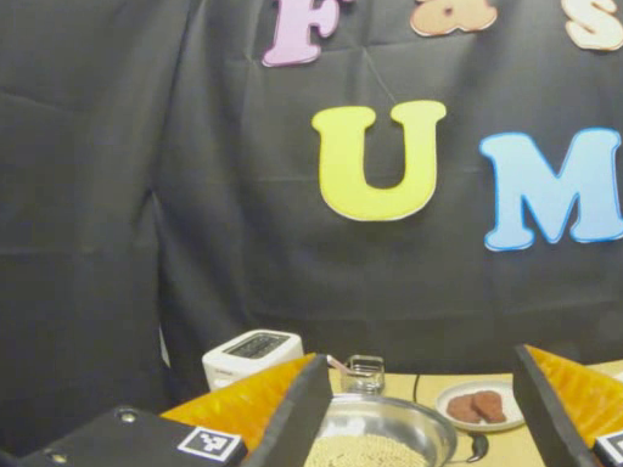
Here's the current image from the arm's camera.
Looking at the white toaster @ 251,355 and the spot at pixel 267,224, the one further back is the spot at pixel 267,224.
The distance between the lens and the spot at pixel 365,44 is 99.8 cm.
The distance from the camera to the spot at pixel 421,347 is 92.6 cm.
